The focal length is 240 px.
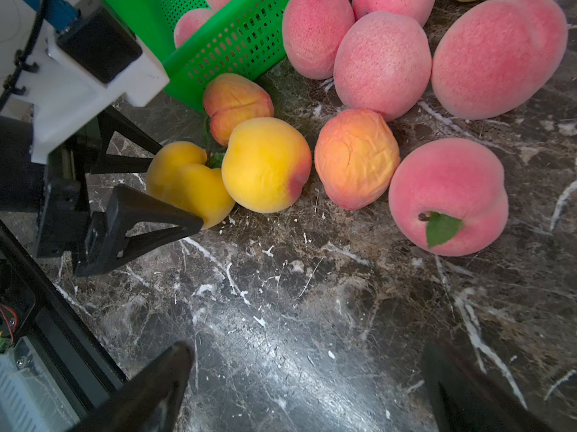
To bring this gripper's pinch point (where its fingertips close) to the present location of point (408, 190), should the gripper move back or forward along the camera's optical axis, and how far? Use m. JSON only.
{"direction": "forward", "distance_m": 0.063}

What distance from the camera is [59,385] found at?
12.20 inches

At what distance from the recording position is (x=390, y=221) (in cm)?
21.7

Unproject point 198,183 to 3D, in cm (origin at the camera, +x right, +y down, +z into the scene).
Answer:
(-8.0, -2.8, 22.7)

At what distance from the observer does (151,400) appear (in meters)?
0.076

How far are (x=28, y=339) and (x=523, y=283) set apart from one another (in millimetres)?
557

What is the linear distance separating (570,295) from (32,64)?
1.225 feet

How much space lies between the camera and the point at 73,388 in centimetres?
30.3

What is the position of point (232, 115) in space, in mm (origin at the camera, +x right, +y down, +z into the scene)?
(-53, -92, 242)

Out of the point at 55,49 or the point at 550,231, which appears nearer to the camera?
the point at 55,49

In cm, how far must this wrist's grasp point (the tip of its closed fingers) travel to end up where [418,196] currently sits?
11.4

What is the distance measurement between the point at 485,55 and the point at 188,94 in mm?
279

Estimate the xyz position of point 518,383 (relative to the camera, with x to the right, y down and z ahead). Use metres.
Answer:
(0.163, 0.111, 0.158)

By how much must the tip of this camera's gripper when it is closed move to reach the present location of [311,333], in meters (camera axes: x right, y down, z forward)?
(0.013, 0.049, 0.125)

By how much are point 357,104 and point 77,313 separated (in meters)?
0.409

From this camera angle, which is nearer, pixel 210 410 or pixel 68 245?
pixel 68 245

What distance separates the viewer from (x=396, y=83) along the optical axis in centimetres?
18.4

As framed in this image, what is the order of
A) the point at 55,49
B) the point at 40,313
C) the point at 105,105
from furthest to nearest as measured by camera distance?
the point at 40,313, the point at 105,105, the point at 55,49

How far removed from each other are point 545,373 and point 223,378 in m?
0.260

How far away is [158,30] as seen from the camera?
1.322 ft

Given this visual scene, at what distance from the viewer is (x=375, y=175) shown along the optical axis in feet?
0.582

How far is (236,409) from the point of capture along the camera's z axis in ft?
0.754

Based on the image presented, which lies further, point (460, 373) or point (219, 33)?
point (219, 33)

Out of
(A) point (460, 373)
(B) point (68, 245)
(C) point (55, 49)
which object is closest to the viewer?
(A) point (460, 373)

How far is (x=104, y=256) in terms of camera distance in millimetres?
179

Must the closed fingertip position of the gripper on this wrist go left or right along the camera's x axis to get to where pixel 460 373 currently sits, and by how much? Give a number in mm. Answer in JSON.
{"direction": "right", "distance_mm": 44}

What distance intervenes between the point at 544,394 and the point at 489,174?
0.149 m
